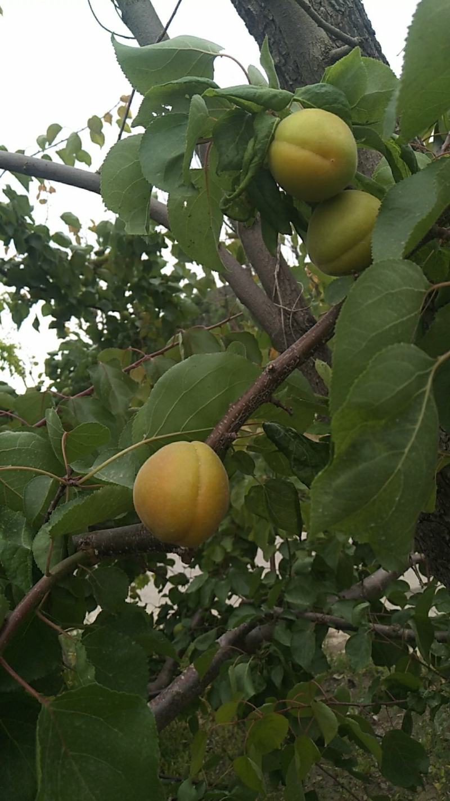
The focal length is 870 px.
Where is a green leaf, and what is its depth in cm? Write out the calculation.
Position in the image: (381, 453)
Endpoints: (362, 541), (405, 345)
Apparent size = sqrt((405 - 362)**2 + (541 - 345)**2) = 201 px
Actual size ~ 7.4 cm
Distance = focal length * actual size / apparent size = 870 * 7.4 / 201 = 32.0 cm
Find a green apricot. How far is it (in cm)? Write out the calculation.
Position in the image: (313, 155)
Endpoints: (309, 108), (316, 202)
Apparent size = sqrt((316 - 309)**2 + (202 - 108)**2) = 94 px
Actual size ~ 4.2 cm
Distance = focal length * actual size / apparent size = 870 * 4.2 / 94 = 38.9 cm
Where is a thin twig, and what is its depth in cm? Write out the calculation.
Position in the image: (270, 381)
Endpoints: (210, 445), (339, 305)
Apparent size = sqrt((339 - 210)**2 + (445 - 305)**2) = 190 px
Actual size ~ 9.5 cm
Distance = focal length * actual size / apparent size = 870 * 9.5 / 190 = 43.5 cm
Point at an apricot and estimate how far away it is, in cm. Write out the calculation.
Position in the image: (182, 493)
Endpoints: (174, 544), (189, 442)
Apparent size = sqrt((189 - 174)**2 + (544 - 442)**2) = 103 px
Actual size ~ 4.9 cm
Distance = focal length * actual size / apparent size = 870 * 4.9 / 103 = 41.4 cm
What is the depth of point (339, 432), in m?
0.317
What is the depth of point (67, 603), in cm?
50.3
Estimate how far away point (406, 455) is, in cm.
31.9
